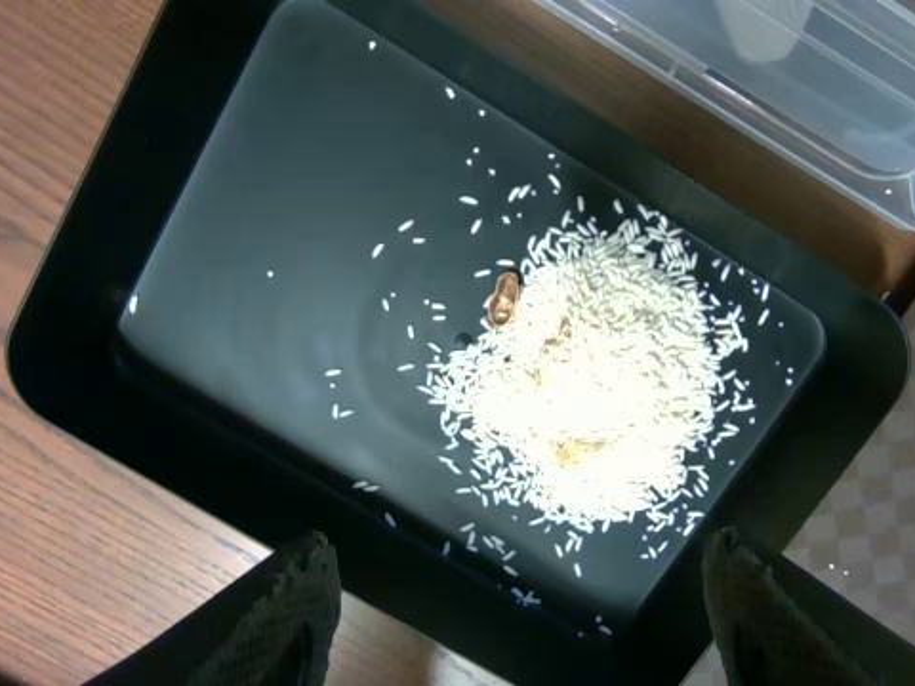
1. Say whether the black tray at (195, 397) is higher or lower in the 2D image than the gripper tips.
higher
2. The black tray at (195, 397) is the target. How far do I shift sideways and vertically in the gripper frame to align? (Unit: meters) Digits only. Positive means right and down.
[-0.132, 0.059]
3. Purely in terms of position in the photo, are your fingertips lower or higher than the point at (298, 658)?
higher
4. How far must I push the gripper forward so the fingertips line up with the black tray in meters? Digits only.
0.148
